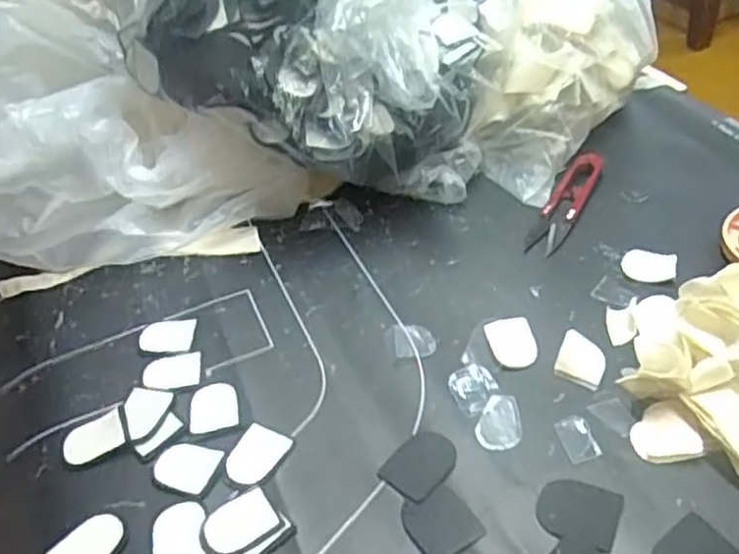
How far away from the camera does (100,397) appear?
0.394 m

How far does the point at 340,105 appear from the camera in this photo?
1.445ft

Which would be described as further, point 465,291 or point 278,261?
point 278,261

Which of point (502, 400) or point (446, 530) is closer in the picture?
point (446, 530)

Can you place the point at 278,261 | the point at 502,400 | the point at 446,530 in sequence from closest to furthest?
the point at 446,530, the point at 502,400, the point at 278,261

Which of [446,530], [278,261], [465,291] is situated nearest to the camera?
[446,530]

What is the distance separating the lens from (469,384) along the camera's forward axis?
14.55 inches

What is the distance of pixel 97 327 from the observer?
17.07 inches

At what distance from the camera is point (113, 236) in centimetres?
46.3

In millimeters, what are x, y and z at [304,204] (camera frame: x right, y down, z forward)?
(-44, -49, 496)

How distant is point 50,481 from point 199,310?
0.395 ft

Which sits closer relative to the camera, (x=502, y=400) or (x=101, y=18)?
(x=502, y=400)

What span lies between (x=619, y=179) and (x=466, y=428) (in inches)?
8.75

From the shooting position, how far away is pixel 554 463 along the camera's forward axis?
1.080 ft

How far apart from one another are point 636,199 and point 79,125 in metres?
0.345

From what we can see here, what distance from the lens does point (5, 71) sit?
0.433 metres

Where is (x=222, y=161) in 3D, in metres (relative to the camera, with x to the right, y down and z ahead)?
(-0.094, -0.074, 0.474)

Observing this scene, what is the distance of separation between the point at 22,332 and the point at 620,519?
351 mm

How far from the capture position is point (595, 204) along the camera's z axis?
1.508 ft

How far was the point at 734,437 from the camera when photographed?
0.310 metres

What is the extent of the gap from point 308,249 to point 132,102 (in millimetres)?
147

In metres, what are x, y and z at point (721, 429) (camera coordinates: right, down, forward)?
(0.155, 0.067, 0.310)

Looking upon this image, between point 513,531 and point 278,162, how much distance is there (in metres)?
0.279
